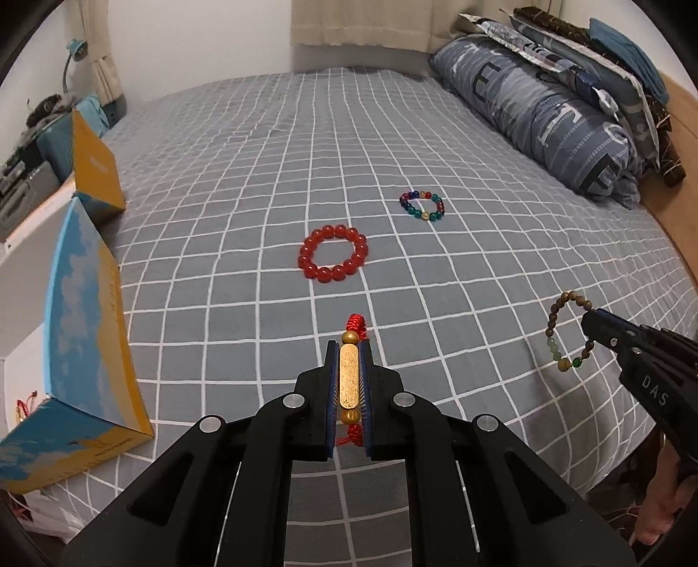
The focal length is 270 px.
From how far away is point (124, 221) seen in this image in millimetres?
313

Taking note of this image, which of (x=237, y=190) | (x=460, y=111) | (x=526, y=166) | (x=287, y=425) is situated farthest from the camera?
(x=460, y=111)

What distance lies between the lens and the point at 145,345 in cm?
20.0

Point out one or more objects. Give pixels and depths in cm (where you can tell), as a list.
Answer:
- open blue-and-yellow box (87, 332)
- rolled blue quilt (545, 114): 41.5 cm
- red cord bracelet (350, 380)
- bed (261, 152): 45.0 cm
- multicoloured bead bracelet (422, 206)
- red bead bracelet (333, 254)

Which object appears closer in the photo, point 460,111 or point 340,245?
point 340,245

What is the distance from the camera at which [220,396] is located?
7.11 inches

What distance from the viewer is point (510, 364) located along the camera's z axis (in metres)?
0.203

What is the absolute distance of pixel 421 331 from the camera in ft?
0.732

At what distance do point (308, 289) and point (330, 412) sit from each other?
7.04 inches

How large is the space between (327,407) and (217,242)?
0.267 meters

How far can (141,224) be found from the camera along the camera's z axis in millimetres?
305

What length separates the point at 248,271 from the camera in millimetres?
255

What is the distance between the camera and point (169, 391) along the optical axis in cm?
17.8

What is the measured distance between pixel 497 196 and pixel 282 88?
819mm

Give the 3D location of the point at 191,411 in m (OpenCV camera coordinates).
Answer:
(-0.124, 0.099, 0.170)

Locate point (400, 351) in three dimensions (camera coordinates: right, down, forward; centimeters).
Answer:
(4.3, 5.3, 21.0)

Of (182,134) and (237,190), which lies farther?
(182,134)

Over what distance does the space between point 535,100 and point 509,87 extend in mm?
108
